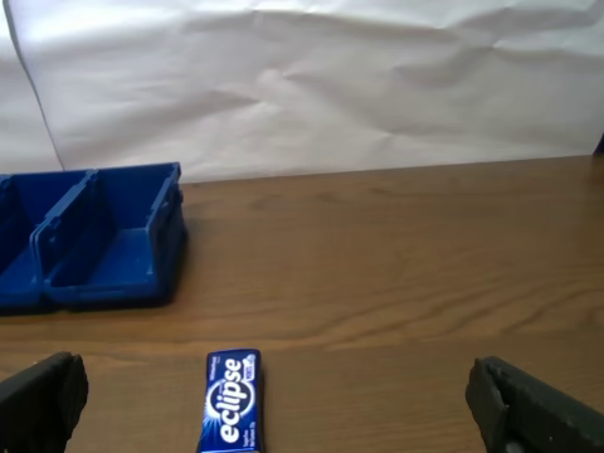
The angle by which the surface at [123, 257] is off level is 1 deg.
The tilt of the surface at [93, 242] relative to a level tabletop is 88 deg.
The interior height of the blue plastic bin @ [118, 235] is 8.0 cm.
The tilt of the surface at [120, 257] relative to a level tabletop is 1 deg.
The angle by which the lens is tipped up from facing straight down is 60 deg.
